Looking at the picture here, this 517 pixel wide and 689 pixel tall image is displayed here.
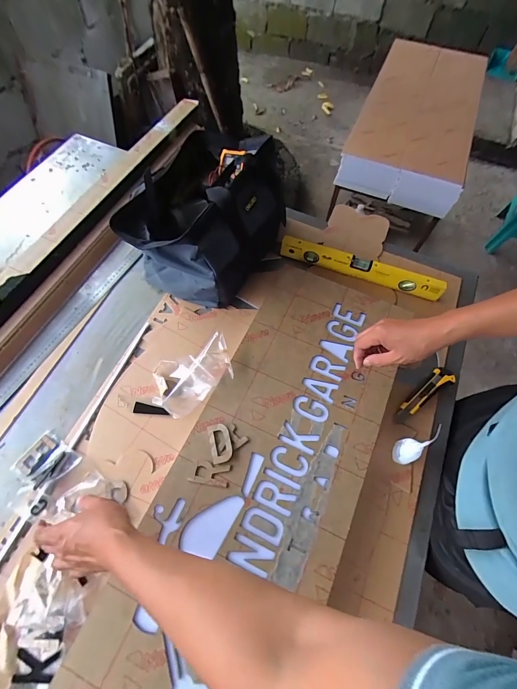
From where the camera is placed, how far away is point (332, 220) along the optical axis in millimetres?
850

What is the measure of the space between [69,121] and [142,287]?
4.156 ft

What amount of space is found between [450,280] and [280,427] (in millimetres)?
571

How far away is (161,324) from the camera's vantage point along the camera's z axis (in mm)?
709

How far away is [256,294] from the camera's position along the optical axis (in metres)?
0.731

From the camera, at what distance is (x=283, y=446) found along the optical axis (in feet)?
1.853

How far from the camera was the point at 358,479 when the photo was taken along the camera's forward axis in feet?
1.788

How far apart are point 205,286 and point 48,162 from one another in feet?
2.224

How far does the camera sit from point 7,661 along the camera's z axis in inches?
18.19

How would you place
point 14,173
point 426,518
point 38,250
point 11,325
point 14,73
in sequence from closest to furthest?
point 426,518 → point 11,325 → point 38,250 → point 14,73 → point 14,173

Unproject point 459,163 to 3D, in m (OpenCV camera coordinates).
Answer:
(0.688, -0.620, 1.095)

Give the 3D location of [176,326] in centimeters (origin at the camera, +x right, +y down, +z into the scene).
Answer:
(-18.2, -4.0, 70.8)

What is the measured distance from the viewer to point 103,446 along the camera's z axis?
1.956ft

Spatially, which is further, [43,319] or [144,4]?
[144,4]

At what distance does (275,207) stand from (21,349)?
2.053ft

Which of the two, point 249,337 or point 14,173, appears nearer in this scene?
point 249,337

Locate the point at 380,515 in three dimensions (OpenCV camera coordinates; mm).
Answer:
(214, 300, 561)

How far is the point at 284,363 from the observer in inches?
24.94

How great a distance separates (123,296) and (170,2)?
1.163 meters

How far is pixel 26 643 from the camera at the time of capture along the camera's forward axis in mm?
469

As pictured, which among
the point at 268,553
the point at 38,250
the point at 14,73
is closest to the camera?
the point at 268,553

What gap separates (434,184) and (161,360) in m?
1.071

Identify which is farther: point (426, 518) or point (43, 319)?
point (43, 319)
